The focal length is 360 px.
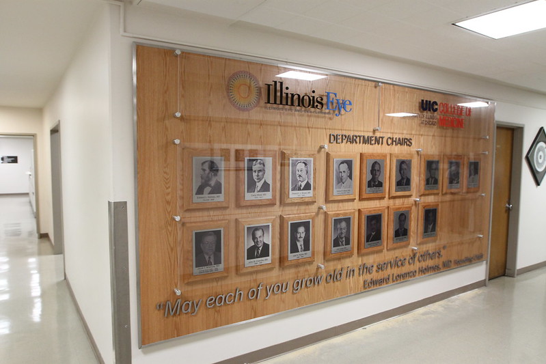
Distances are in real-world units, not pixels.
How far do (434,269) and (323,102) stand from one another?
2573 mm

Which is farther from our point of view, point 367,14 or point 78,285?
point 78,285

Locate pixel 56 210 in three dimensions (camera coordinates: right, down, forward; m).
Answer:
(-3.92, 0.52, 6.46)

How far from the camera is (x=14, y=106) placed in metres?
7.24

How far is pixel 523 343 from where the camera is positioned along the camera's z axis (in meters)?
3.52

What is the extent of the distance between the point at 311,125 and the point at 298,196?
661mm

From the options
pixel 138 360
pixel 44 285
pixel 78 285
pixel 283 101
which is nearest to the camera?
pixel 138 360

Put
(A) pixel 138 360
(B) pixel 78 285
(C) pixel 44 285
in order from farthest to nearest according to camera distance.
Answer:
1. (C) pixel 44 285
2. (B) pixel 78 285
3. (A) pixel 138 360

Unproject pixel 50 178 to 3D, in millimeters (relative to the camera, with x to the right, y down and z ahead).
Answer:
(-3978, -61, 6402)

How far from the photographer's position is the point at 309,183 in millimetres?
3264

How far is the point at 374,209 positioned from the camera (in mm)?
3746

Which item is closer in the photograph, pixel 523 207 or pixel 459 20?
pixel 459 20

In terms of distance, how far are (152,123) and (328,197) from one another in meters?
1.73

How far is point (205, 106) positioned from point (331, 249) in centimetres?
179

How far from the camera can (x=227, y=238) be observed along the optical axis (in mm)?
2863

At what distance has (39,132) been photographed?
752 centimetres

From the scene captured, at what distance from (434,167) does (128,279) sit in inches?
139

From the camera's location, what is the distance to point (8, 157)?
55.2ft

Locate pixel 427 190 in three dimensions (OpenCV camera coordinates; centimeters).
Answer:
(182, 10, 420)

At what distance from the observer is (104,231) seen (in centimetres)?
270

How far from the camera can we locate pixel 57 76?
15.6 feet

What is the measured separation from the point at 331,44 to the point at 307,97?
59 cm
